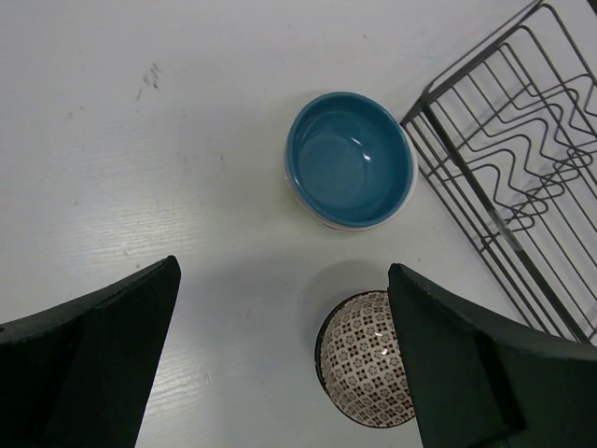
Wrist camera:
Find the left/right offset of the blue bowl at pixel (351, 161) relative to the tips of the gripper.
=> right 5.5 cm
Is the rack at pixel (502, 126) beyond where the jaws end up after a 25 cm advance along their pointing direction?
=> yes
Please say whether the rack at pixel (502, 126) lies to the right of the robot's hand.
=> yes
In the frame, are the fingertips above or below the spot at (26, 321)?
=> above
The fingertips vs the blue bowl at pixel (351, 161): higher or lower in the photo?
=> lower
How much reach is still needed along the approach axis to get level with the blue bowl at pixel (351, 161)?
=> 18.7 cm
